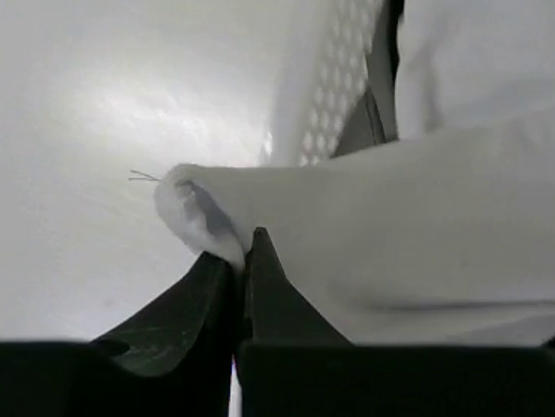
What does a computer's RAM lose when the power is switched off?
The data stored in it

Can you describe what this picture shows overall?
A dark two-fingered gripper is pinching the edge of a pale piece of cloth, with a couple of loose threads sticking out from its corner. Behind it is a smooth, shiny white surface, and a white strip with rows of small light spots or holes runs near the top. More pale material and a dark gap can be seen at the upper right.

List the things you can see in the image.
A dark gripper, pale cloth with loose threads, a shiny white surface, and a white strip with a pattern of spots or holes.

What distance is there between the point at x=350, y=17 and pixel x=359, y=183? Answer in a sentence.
From the point at x=350, y=17 to pixel x=359, y=183 it is 8 cm.

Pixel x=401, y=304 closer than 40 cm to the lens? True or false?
true

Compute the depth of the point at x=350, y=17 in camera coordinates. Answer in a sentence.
Looking through the camera, the point at x=350, y=17 is about 26 cm away.

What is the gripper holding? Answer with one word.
Cloth

